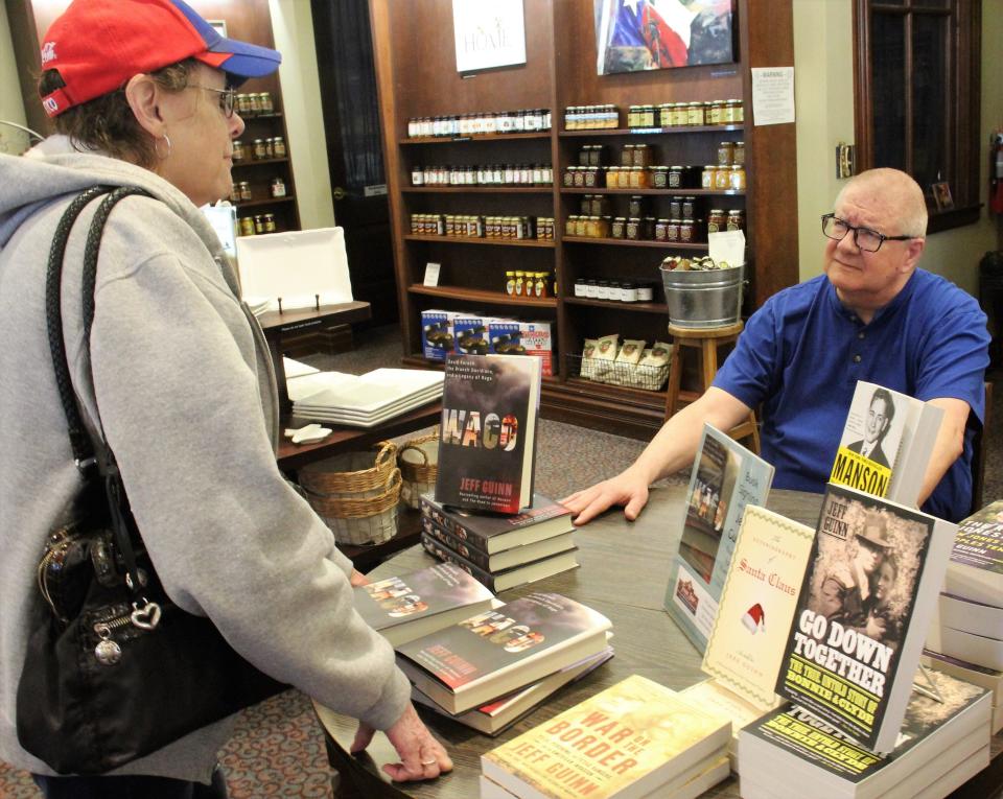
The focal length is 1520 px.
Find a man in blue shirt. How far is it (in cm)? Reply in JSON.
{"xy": [839, 354], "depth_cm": 237.3}
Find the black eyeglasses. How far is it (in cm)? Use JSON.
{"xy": [859, 234], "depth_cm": 231.7}
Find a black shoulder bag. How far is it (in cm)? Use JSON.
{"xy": [113, 601], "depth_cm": 154.1}
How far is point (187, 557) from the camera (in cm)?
150.1
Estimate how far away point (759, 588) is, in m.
1.630
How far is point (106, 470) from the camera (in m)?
1.528
